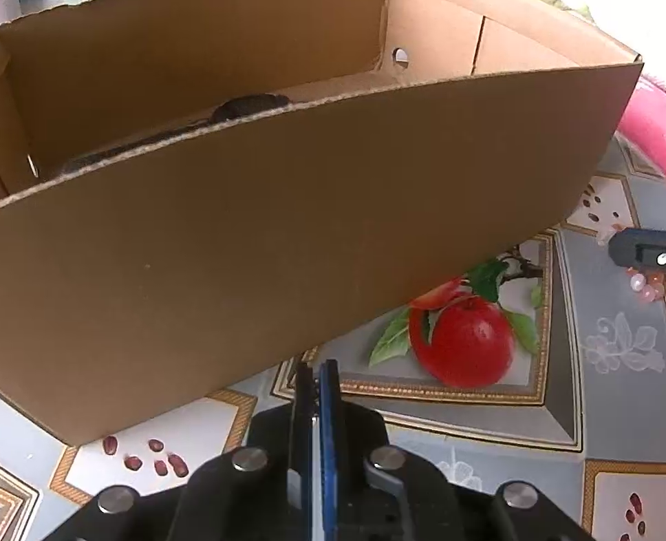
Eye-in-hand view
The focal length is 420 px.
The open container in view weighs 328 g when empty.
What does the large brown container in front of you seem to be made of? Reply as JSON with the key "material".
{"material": "cardboard"}

What's the camera depth reading for the point at (184, 209)?
8.2 cm.

Need depth of the point at (534, 278) from the camera.
19.8 cm.

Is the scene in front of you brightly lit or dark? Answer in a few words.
Fairly brightly lit

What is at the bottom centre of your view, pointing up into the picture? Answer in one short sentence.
It is a dark gripper with two narrow jaws close together.

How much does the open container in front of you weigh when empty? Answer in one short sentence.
It weighs 328 g when empty.

How far into the scene is the open cardboard box at (240, 252), counting from the camera?
10.2 cm.

Tell me the distance from the camera to the fruit-patterned worktop at (570, 431).
14.7 cm.

